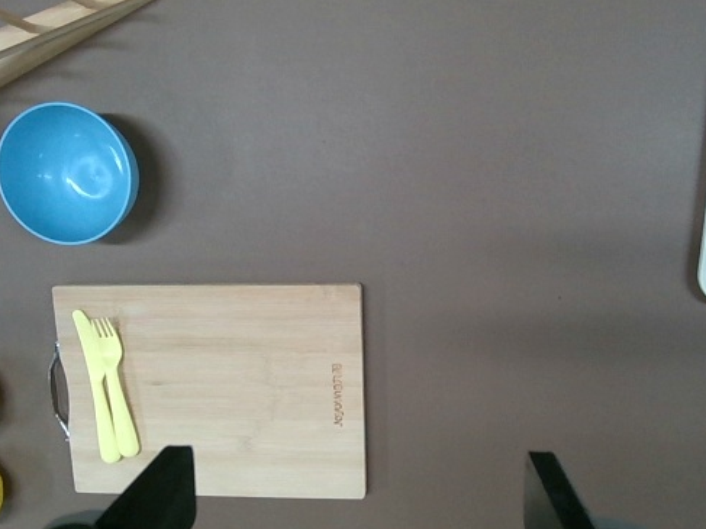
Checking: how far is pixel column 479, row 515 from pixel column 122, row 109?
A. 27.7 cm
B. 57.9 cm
B
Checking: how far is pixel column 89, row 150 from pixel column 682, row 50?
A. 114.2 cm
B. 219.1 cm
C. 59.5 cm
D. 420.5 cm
C
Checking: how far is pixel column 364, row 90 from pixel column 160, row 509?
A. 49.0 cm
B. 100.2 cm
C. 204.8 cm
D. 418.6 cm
A
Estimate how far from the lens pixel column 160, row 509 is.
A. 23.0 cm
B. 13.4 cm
B
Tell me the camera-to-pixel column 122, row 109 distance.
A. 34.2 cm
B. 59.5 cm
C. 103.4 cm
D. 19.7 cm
B
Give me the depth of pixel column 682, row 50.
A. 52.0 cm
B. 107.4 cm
A
